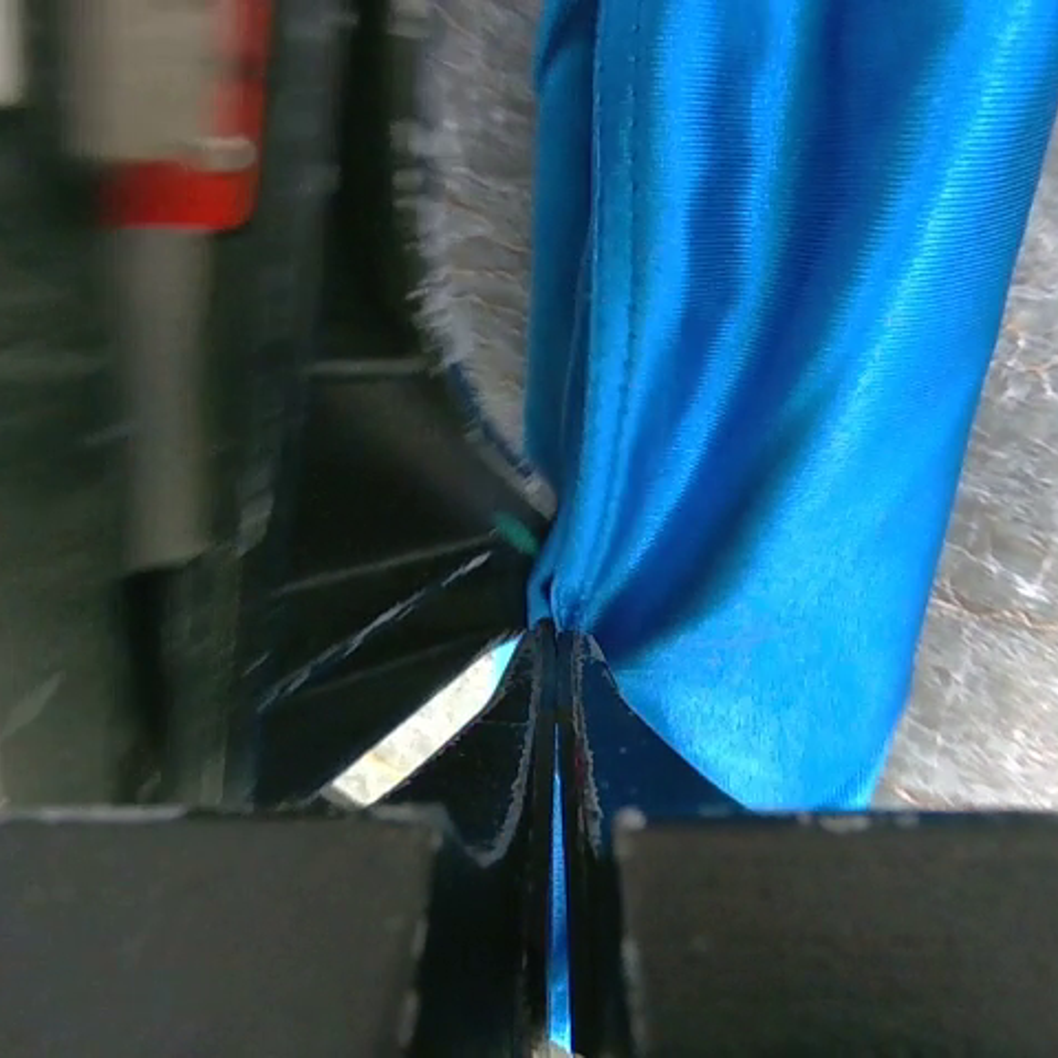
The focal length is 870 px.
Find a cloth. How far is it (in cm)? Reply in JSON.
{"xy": [783, 188], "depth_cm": 13.3}
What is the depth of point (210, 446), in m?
0.069
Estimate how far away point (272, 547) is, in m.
0.081
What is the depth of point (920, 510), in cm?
14.8
